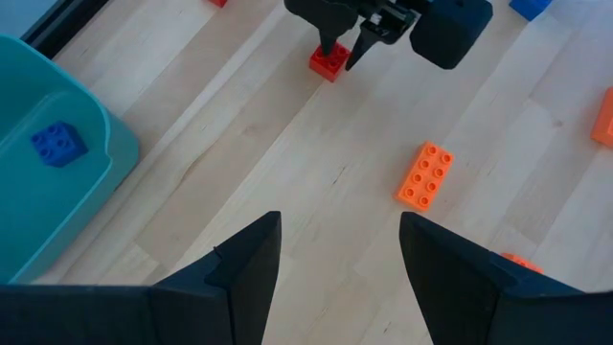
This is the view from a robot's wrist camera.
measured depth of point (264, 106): 32.6cm
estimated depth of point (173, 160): 31.4cm
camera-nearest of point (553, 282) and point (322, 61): point (553, 282)
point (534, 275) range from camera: 6.5cm
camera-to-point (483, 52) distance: 34.7cm
